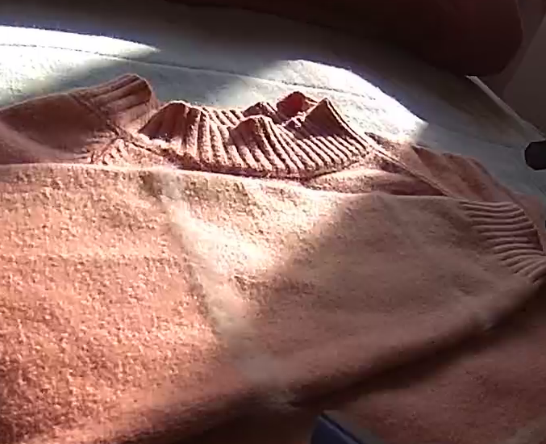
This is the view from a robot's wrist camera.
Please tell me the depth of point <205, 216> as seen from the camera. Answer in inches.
Approx. 10.1 inches.
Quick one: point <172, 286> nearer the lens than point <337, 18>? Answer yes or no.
Yes.
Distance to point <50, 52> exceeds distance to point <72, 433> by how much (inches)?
Approx. 8.7 inches.
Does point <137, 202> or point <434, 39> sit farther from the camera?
Point <434, 39>.
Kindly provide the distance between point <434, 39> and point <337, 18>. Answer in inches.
Approx. 6.7 inches.
